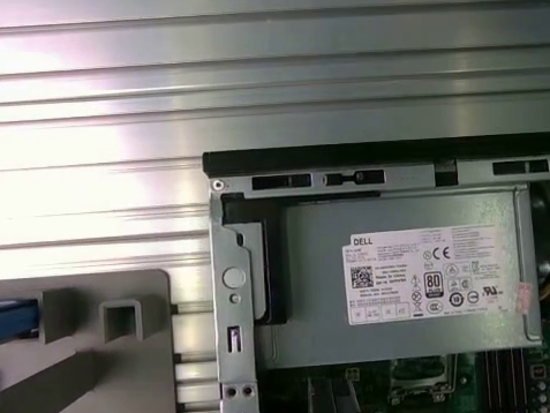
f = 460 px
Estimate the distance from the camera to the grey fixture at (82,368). 34.7 centimeters
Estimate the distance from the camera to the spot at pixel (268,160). 20.9 centimeters
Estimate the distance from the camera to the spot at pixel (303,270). 21.4 centimeters
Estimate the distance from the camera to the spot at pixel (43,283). 37.2 centimeters
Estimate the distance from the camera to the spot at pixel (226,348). 19.8 centimeters
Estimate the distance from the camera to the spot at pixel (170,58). 39.0 centimeters
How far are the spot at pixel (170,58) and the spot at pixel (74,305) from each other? 21.6 centimeters
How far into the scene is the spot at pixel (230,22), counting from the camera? 39.1 centimeters
